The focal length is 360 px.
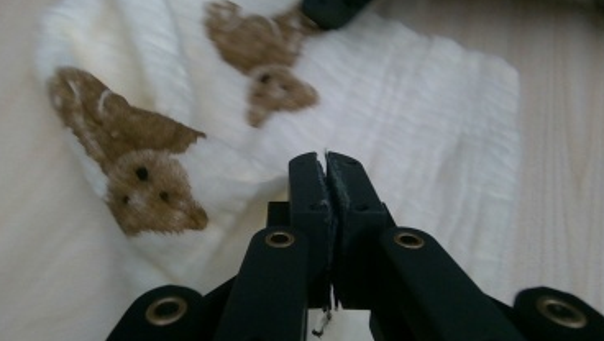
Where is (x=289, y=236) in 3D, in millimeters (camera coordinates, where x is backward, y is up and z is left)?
(-74, -14, 3)

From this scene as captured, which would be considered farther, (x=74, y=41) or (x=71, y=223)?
(x=74, y=41)

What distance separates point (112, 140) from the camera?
0.110 m

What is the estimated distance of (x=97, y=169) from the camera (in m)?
0.109

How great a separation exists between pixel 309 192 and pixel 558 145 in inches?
5.99

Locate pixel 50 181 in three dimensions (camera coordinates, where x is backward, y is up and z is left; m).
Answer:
(-0.135, -0.004, 0.098)

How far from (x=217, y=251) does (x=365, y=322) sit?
59mm

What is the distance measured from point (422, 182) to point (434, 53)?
7.9 cm

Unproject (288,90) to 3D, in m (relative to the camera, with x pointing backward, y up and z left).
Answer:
(-0.167, 0.038, 0.007)

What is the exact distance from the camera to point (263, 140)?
0.507 feet

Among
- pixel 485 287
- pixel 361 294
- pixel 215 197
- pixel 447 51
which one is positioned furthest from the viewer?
pixel 447 51

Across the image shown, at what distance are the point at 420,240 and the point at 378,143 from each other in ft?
0.302

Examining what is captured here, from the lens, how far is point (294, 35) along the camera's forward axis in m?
0.183

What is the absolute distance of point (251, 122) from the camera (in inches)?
6.21

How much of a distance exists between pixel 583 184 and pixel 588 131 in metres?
0.032

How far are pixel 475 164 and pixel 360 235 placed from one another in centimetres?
10.8

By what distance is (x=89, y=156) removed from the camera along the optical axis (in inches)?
4.34

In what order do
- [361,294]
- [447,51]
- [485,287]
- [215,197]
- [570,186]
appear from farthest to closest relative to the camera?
[447,51]
[570,186]
[485,287]
[215,197]
[361,294]

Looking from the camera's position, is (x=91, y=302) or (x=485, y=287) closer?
(x=91, y=302)

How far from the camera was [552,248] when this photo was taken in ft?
0.497

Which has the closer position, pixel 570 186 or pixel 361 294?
pixel 361 294

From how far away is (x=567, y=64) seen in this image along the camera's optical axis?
7.89 inches

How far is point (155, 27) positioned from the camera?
0.533ft
